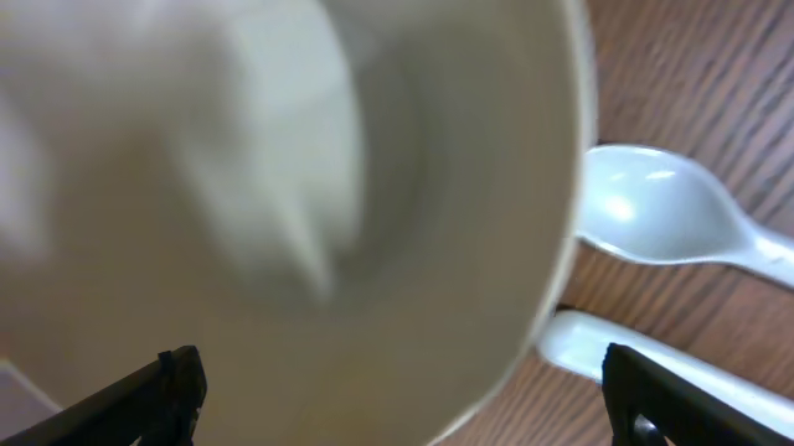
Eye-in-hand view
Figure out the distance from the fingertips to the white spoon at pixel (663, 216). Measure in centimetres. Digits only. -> 9.1
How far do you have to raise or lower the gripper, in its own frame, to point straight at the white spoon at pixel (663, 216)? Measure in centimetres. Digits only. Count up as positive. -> 2.3
